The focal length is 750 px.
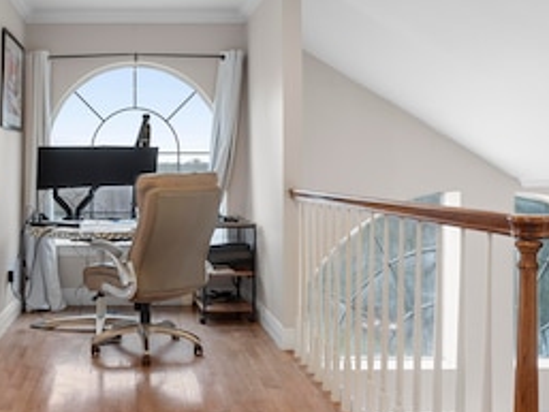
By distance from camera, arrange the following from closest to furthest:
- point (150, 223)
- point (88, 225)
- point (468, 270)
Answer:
point (150, 223), point (88, 225), point (468, 270)

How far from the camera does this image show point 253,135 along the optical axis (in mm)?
5685

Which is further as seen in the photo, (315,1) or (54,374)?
(315,1)

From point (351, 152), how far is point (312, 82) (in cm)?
68

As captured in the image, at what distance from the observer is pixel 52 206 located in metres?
5.77

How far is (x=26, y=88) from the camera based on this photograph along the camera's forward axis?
5.72 meters

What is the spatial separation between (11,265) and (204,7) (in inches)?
99.7

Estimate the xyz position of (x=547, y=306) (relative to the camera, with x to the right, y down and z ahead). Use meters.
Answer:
(2.54, 0.95, 7.72)

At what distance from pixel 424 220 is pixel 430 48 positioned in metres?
2.95

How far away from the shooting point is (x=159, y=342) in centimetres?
455

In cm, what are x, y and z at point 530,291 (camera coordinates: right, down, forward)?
(57, 19, 183)

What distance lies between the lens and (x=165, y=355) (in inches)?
166

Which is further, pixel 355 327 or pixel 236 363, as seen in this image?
pixel 236 363

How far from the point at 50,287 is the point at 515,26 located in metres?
3.49

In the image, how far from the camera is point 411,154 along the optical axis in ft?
21.8

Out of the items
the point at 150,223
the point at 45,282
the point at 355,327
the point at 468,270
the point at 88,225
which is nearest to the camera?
the point at 355,327

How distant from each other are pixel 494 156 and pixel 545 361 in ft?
6.46

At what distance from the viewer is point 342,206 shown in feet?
10.9

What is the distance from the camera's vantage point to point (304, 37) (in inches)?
242

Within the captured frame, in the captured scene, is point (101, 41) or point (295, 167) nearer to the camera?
point (295, 167)

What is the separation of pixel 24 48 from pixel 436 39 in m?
3.13

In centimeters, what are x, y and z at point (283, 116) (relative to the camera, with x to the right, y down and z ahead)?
(4, -55, 460)

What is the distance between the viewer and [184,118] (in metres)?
6.25
